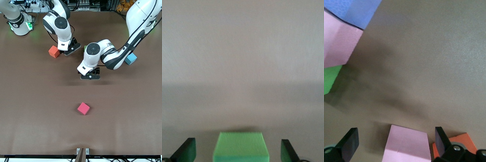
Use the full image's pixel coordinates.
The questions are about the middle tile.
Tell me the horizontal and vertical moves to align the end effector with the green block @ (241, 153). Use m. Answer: right 0.004 m, down 0.001 m
